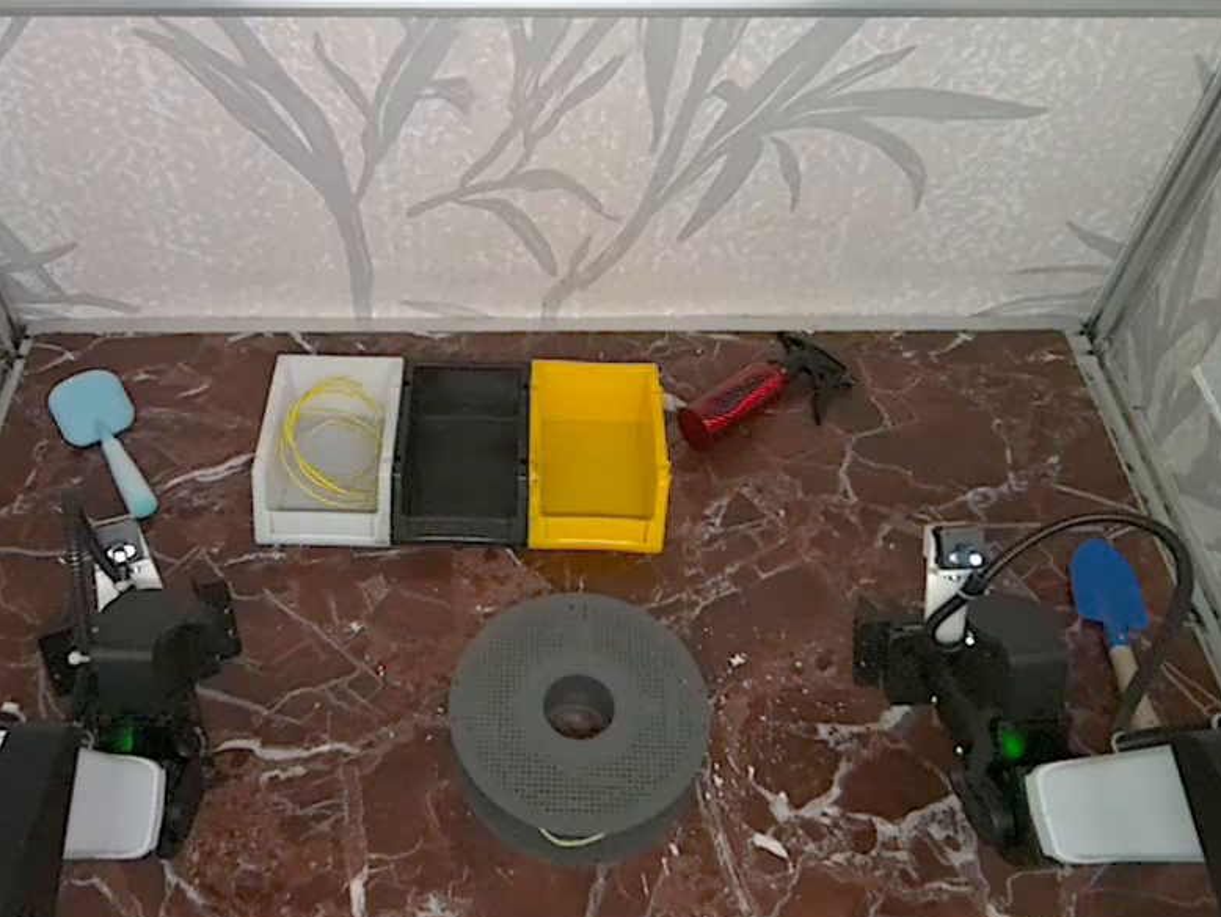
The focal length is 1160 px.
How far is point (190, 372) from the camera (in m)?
1.199
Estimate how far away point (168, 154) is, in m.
1.114
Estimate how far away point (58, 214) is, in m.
1.166
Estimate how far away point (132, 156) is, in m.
1.113
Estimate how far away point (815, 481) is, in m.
1.119
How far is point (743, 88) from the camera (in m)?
1.070
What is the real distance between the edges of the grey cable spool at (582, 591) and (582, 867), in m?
0.211
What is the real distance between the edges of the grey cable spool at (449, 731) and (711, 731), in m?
0.199
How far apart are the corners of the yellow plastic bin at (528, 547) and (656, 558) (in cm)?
11.5
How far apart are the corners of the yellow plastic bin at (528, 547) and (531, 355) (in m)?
0.190
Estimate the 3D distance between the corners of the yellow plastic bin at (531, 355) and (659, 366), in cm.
12.3
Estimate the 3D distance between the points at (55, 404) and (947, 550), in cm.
84.1
